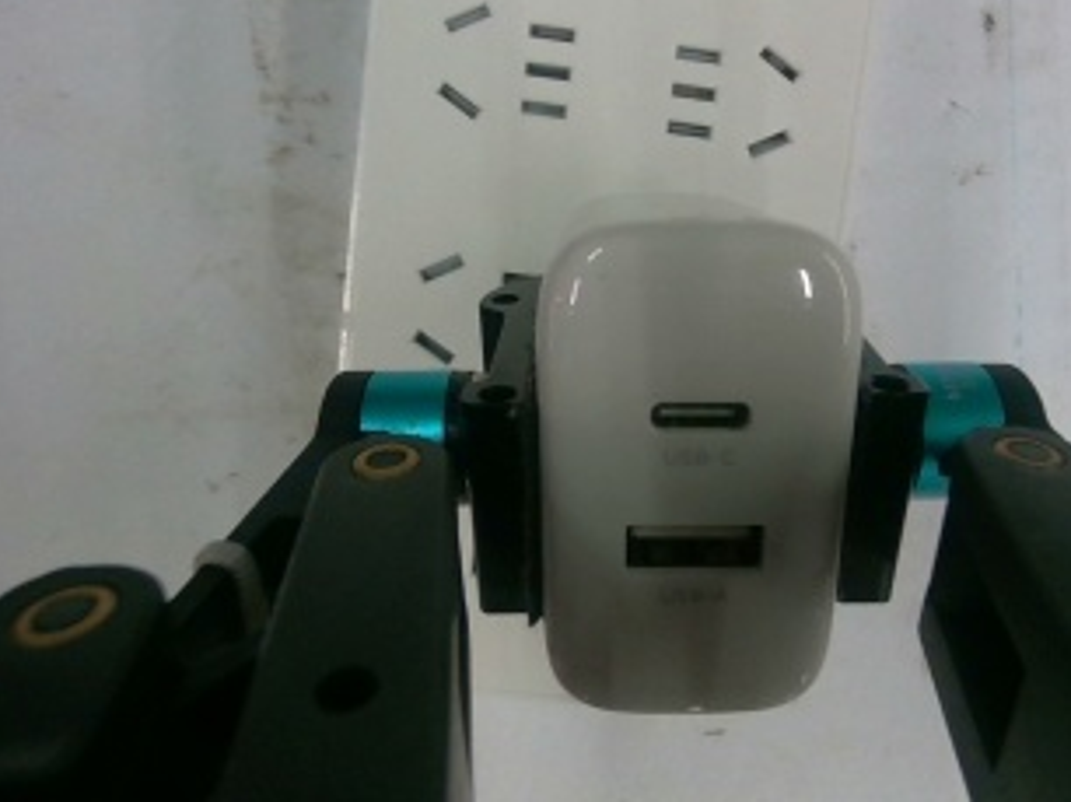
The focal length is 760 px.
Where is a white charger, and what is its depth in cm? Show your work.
Pixel: (694, 488)
Endpoints: (698, 222), (698, 709)
Size in pixels = 709 - 222 = 487 px
Actual size ~ 5.9 cm
Depth = focal length * actual size / size in pixels = 760 * 5.9 / 487 = 9.2 cm
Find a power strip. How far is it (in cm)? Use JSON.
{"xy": [614, 106], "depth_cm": 13.0}
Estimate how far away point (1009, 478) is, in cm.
7.2
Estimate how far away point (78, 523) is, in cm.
16.1
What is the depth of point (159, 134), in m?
0.154
